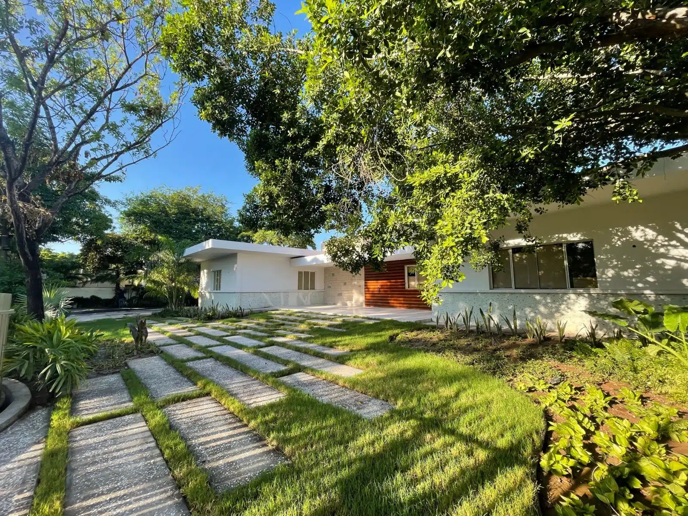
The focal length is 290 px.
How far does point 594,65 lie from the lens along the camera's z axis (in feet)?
11.8

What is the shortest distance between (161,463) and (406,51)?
4.30 m

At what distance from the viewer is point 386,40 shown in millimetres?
2875

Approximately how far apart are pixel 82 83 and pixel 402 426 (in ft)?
28.3

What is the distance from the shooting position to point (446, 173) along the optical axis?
3520 millimetres

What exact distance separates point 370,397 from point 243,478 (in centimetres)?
171

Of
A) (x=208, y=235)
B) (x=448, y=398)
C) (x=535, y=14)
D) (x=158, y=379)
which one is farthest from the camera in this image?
(x=208, y=235)

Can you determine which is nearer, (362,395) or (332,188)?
(362,395)

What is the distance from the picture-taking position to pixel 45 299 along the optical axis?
603cm

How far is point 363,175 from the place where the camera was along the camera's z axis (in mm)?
5625

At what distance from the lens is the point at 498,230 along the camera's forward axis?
26.1 ft

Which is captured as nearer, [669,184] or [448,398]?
[448,398]

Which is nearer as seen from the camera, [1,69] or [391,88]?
[391,88]

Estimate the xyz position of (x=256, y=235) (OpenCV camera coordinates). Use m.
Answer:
(-7.47, -1.89, 24.72)

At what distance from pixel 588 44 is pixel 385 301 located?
1268 cm

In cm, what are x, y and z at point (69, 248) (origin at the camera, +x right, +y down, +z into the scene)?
(-1998, -70, 2105)

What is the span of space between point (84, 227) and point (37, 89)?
52.2ft

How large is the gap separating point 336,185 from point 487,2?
4.09 metres

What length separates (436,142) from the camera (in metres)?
4.91

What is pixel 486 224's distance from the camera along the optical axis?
3.24 meters

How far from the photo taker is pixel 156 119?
698 centimetres

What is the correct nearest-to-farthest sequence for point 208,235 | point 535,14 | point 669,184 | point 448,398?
point 535,14
point 448,398
point 669,184
point 208,235

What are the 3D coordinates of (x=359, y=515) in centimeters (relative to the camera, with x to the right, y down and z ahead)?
(9, 144, 162)
